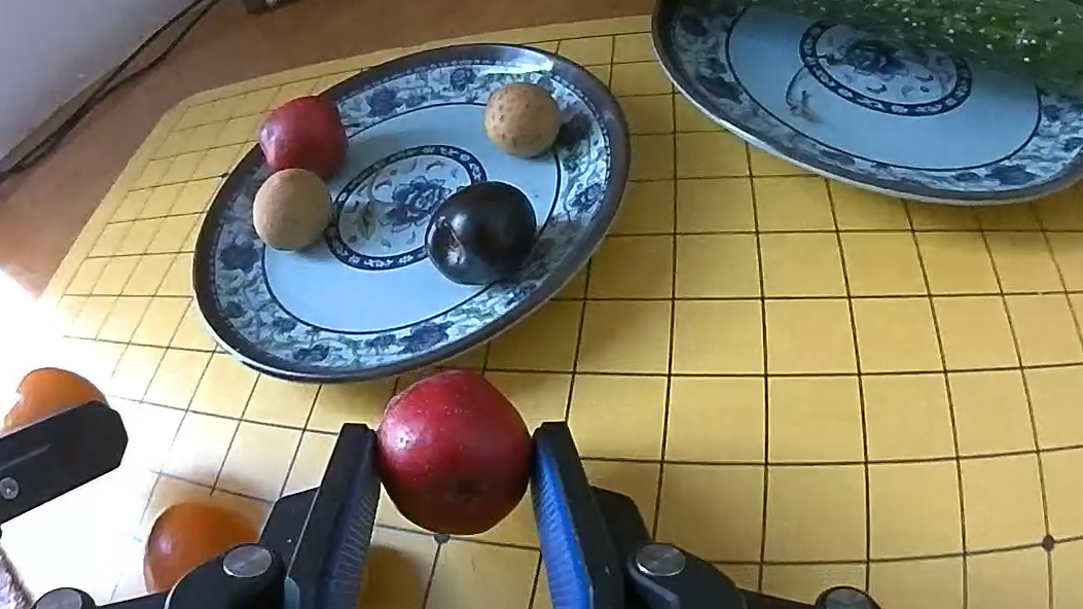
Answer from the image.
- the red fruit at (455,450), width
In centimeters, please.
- 2.9 centimeters, roughly.
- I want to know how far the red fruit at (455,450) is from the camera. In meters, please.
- About 0.107 meters.
